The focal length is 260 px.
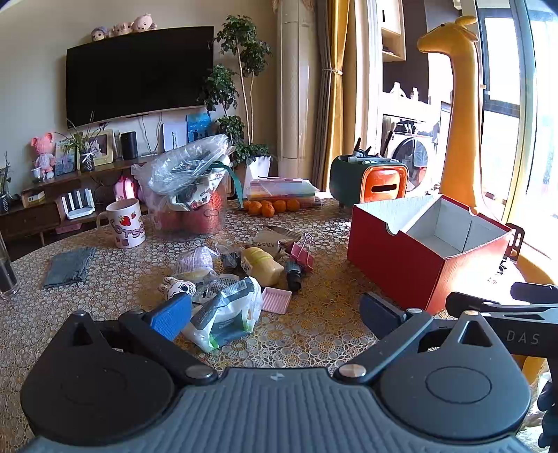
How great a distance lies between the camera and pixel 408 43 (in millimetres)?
1859

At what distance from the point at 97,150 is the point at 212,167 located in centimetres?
171.8

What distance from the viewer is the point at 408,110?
1.834 meters

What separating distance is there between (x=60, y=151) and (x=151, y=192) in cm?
181.8

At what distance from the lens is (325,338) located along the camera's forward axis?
1.042ft

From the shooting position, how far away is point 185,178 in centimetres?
53.9

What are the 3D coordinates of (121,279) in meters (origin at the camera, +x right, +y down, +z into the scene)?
(-0.287, 0.088, 0.422)

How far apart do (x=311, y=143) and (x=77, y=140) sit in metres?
1.816

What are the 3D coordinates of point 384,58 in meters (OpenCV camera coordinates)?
(1.085, -1.748, 2.028)

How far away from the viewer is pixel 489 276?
1.275 feet

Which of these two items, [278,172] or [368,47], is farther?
[278,172]

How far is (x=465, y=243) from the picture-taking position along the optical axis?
48.4 centimetres

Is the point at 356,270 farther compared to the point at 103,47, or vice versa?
the point at 103,47

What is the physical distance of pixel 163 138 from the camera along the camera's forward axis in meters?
1.860

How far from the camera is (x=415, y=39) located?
1786mm

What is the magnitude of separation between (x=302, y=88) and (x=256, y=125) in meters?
0.472

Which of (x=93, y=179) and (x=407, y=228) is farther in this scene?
(x=93, y=179)
